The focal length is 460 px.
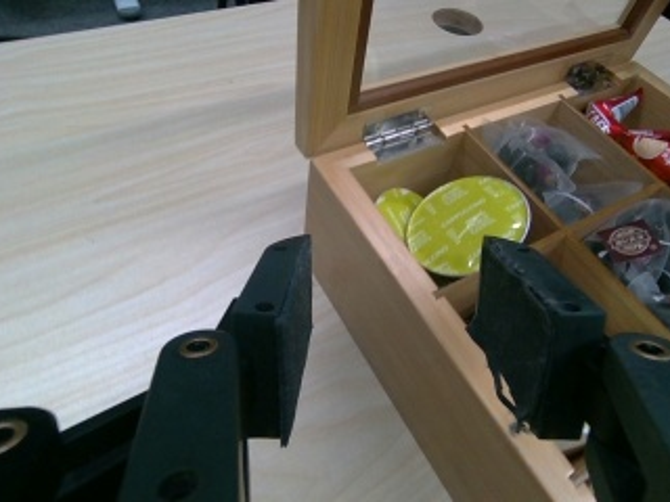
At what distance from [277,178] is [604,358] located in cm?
24.0

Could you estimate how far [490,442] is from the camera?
0.476ft

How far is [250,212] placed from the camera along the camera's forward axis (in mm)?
270

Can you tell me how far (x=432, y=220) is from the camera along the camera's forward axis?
0.204 metres

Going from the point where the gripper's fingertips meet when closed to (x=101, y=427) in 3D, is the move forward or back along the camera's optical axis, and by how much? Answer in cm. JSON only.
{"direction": "back", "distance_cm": 4.7}

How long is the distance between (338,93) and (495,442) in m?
0.141

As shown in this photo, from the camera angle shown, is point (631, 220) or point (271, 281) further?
point (631, 220)

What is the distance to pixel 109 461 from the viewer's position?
64 mm

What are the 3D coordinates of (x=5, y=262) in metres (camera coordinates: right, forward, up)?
(-0.166, 0.237, -0.006)

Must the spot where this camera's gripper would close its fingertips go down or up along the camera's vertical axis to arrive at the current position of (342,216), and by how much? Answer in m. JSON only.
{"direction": "up", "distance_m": 0.022}

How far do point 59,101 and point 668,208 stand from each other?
36.3 centimetres

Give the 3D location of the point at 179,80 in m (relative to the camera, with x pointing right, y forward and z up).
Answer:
(-0.113, 0.334, 0.124)

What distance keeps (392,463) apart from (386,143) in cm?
14.2

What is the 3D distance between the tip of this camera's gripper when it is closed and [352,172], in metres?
0.094

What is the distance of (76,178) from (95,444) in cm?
24.8

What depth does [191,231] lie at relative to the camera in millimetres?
258

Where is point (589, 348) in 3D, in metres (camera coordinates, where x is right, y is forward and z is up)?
(0.041, 0.072, -0.016)

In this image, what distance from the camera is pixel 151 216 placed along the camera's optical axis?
0.858ft

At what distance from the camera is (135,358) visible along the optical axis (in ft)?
0.702

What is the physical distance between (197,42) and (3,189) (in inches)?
7.18

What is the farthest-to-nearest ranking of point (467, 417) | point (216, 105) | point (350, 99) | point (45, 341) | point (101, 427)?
point (216, 105)
point (45, 341)
point (350, 99)
point (467, 417)
point (101, 427)

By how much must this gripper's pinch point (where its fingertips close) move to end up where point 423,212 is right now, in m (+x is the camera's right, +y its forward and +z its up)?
(0.026, 0.096, 0.025)

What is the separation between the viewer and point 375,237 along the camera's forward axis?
0.570 ft

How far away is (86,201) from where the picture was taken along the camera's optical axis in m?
0.264

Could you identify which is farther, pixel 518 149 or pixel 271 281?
pixel 518 149

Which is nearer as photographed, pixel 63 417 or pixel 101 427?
pixel 101 427

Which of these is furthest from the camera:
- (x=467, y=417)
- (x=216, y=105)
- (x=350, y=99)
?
(x=216, y=105)
